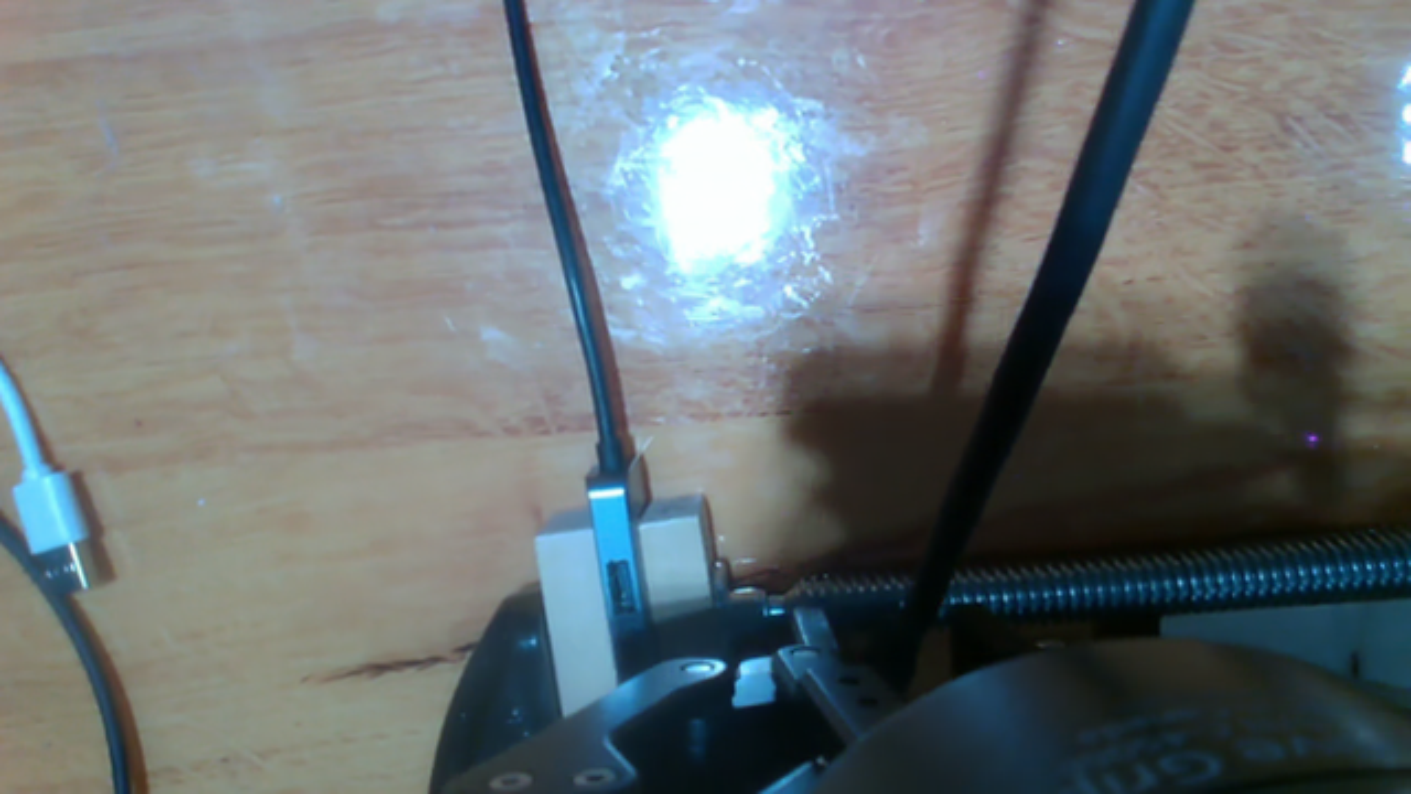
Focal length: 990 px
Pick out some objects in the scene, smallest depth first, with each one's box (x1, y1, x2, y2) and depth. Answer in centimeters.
- black cable: [505, 0, 628, 474], 23.9 cm
- white USB cable: [0, 360, 93, 591], 24.6 cm
- black cable: [0, 516, 132, 794], 25.5 cm

